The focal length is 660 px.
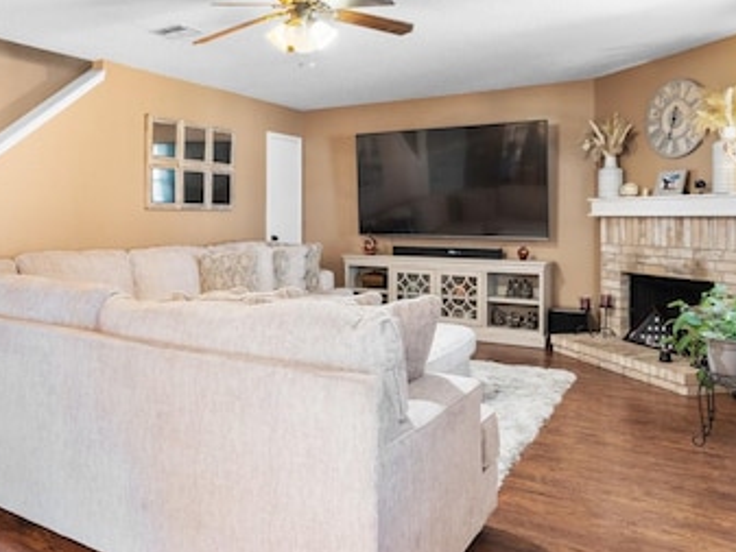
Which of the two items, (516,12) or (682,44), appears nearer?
(516,12)

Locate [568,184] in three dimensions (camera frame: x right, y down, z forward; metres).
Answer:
(1.80, -0.87, 6.47)

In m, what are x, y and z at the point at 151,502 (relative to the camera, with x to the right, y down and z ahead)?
(-0.68, 0.70, 2.03)

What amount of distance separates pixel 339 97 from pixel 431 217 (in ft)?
5.06

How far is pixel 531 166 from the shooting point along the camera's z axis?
6403 millimetres

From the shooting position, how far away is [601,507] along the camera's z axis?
2983 mm

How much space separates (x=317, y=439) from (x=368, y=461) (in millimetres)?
144

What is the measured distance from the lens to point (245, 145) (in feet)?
21.5

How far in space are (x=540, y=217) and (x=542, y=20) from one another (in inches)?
97.4

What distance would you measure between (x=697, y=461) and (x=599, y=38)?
2.76 metres

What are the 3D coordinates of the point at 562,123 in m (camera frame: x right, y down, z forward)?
(1.74, -1.43, 6.39)

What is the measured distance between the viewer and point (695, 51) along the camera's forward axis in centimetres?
522

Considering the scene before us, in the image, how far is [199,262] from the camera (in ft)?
17.4

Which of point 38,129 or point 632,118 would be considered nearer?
point 38,129

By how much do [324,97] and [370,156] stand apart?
32.7 inches

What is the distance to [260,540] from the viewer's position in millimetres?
1853

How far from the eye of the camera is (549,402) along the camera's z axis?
14.6 ft

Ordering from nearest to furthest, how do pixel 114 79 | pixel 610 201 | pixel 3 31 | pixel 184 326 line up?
pixel 184 326
pixel 3 31
pixel 114 79
pixel 610 201

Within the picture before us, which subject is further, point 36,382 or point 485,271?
point 485,271

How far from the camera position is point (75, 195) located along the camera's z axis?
15.4 feet

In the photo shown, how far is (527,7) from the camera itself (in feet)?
12.9

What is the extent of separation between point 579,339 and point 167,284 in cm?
340

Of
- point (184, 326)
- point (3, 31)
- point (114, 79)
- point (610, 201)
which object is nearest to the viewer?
point (184, 326)
